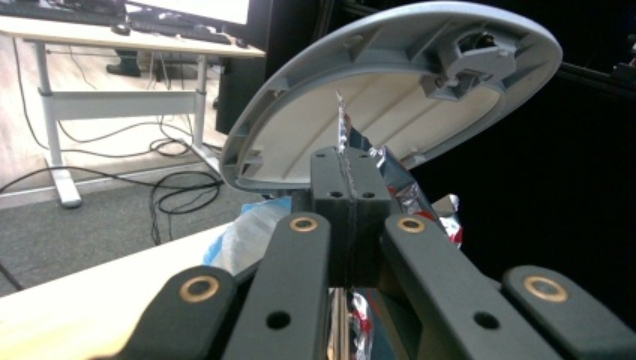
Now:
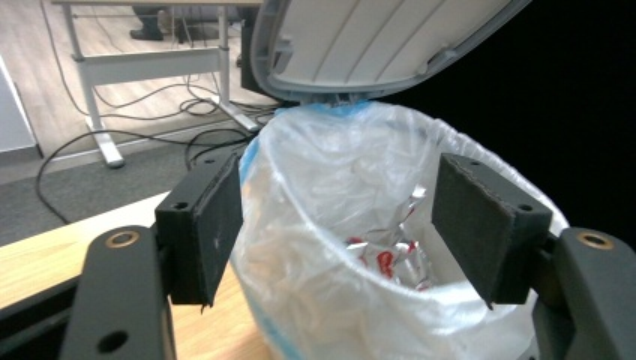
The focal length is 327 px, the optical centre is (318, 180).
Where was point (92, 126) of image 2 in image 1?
[50, 161]
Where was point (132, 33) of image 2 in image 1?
[109, 68]
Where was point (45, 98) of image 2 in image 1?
[2, 128]
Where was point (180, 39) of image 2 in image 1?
[158, 78]
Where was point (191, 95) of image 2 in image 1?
[163, 134]
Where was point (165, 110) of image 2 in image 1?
[134, 148]
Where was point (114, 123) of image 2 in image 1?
[76, 159]
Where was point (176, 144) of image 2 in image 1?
[141, 185]
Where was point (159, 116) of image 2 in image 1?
[127, 154]
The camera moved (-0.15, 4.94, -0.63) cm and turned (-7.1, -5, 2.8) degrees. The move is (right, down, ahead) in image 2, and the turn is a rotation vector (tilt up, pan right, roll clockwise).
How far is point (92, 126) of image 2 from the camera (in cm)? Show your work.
In image 1: (50, 161)
Lens distortion: small
Corrected for the turn = (50, 161) rotated by (7.1, 5, -2.8) degrees = (90, 134)
Parallax in y = 134 - 126 = 8 px, too small to triangulate
Depth ≈ 169.3 cm
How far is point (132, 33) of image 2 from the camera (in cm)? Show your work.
In image 1: (109, 68)
Lens distortion: small
Corrected for the turn = (109, 68) rotated by (7.1, 5, -2.8) degrees = (132, 38)
Parallax in y = 38 - 33 = 5 px, too small to triangulate
Depth ≈ 296.6 cm
